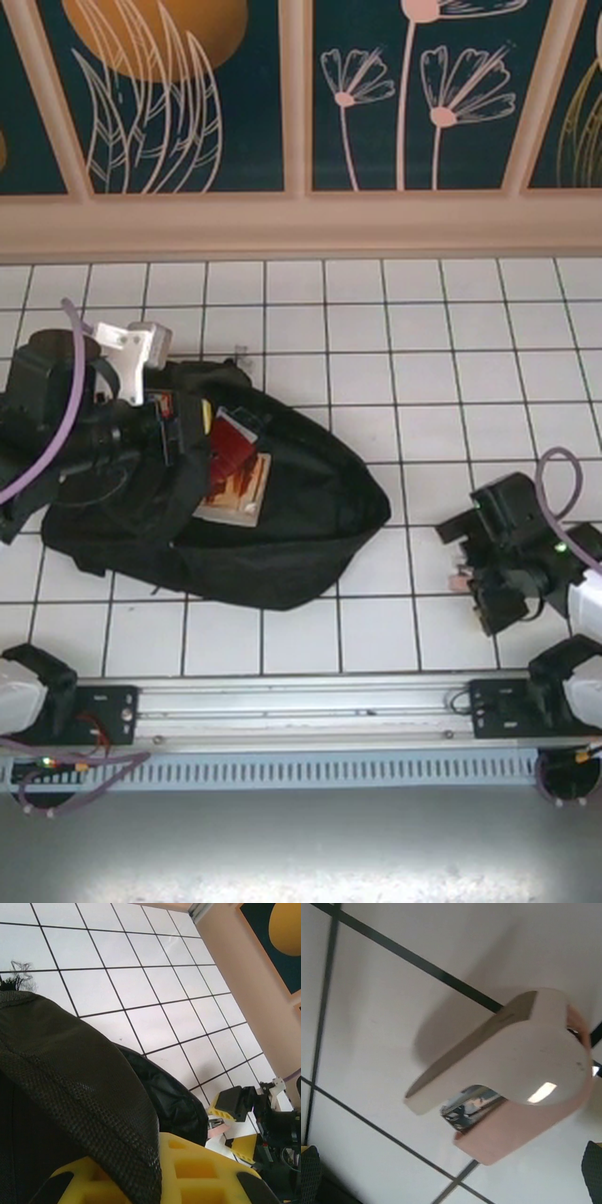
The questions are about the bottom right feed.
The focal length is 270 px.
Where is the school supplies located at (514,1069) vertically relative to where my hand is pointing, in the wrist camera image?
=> Offset is 3.7 cm up.
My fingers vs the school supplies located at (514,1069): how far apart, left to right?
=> For the school supplies located at (514,1069): 1.6 cm right.
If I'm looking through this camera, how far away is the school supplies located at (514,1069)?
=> Around 7.2 cm.
